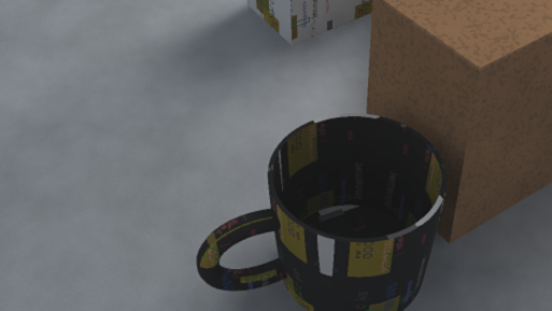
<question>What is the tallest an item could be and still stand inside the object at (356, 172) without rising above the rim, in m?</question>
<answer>0.06 m</answer>
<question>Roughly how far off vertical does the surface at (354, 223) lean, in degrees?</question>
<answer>90°</answer>
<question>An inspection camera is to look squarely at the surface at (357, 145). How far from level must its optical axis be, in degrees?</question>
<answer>3°</answer>
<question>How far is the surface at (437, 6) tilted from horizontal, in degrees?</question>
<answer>0°</answer>
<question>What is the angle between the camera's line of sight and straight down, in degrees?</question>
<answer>45°</answer>
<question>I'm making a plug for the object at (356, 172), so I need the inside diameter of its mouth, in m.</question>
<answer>0.07 m</answer>
